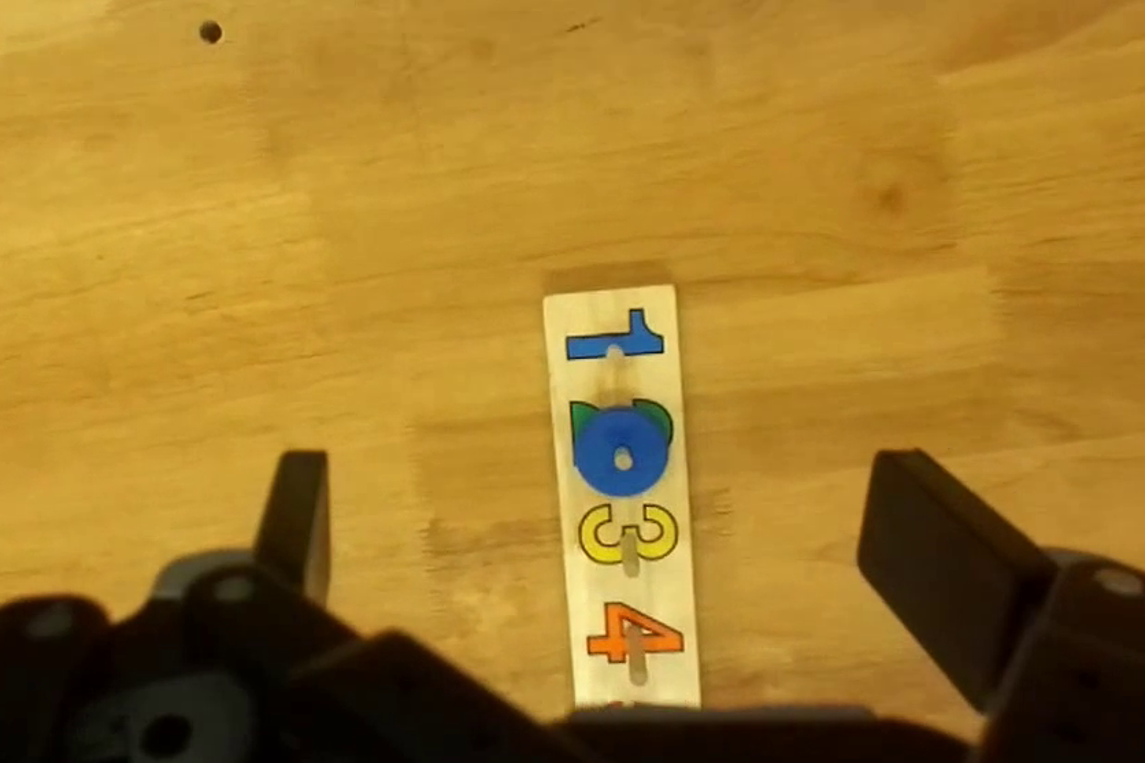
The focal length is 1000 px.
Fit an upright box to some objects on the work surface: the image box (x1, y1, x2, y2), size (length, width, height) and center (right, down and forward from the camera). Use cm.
wooden number peg board: [544, 286, 700, 707]; [18.3, 5.4, 1.5]; [2.1, 5.3, 43.6] cm

